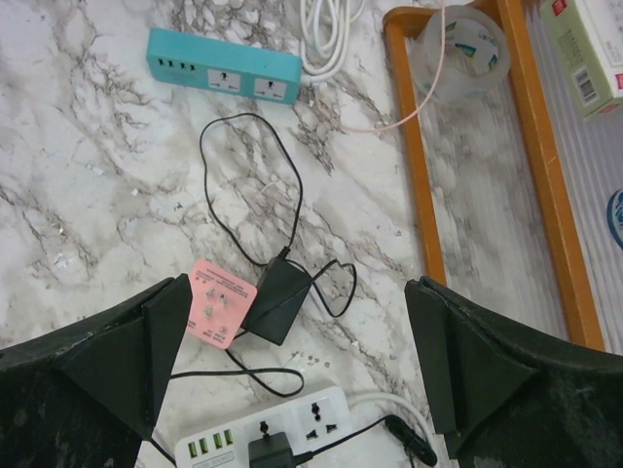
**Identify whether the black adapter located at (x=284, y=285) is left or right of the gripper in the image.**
Looks like left.

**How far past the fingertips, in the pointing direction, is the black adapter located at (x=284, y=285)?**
It's 4.5 in.

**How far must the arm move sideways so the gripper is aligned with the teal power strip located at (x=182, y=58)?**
It comes to 4.9 in left.

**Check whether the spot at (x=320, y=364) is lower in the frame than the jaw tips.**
Yes.

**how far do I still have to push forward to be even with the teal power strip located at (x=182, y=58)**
Estimated 11.8 in.

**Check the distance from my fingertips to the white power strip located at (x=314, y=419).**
approx 10.0 in

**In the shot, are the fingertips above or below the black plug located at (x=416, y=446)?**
In the shot, the fingertips are above the black plug located at (x=416, y=446).

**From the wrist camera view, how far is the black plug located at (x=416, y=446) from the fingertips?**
Something like 12.5 in.

